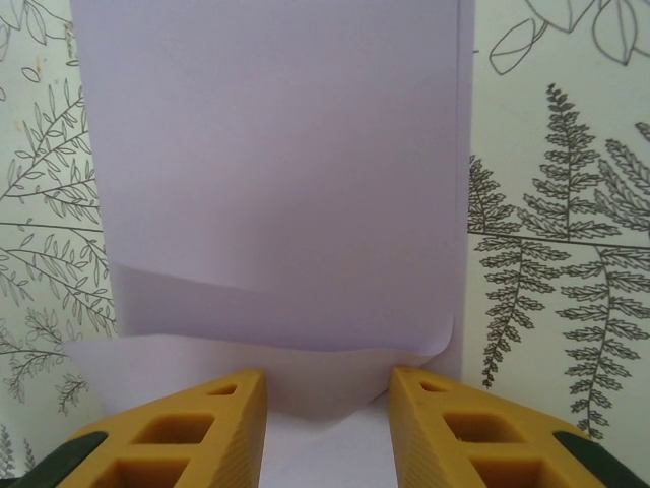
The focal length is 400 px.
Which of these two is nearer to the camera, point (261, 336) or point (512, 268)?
point (512, 268)

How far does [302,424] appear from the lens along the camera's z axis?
10.3cm

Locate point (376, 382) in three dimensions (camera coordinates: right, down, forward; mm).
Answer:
(12, 33, 94)

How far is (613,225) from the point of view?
7.4cm

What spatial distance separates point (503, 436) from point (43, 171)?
142 mm

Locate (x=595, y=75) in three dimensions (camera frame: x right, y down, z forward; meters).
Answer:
(0.048, -0.030, 0.071)

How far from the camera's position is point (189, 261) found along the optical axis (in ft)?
0.357

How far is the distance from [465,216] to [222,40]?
0.069 metres

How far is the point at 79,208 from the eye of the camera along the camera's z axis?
0.120 m

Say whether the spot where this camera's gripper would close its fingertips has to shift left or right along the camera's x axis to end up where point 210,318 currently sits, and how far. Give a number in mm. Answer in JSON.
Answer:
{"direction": "left", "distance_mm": 32}

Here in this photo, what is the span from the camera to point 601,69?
70 mm

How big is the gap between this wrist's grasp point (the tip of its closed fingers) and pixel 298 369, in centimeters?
1.0

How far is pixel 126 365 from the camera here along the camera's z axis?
0.123 metres

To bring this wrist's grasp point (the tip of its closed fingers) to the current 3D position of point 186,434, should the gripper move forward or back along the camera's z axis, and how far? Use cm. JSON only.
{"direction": "back", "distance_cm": 2.0}

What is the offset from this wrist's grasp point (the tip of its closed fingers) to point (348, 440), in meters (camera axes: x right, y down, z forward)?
(0.005, 0.015, 0.006)

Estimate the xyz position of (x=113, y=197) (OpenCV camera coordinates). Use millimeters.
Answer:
(-61, -13, 115)

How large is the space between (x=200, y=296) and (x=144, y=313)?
2.2 cm

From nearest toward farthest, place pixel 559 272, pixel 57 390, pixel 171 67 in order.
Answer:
pixel 559 272 → pixel 171 67 → pixel 57 390

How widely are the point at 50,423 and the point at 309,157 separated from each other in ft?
0.451

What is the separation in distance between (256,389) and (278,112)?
0.062 m

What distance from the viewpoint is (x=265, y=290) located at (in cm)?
10.2

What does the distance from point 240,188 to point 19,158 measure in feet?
0.266

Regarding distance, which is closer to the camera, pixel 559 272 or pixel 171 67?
pixel 559 272

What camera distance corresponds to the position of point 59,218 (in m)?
0.124

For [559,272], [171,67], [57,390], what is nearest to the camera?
[559,272]

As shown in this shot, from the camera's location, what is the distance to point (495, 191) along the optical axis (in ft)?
0.261
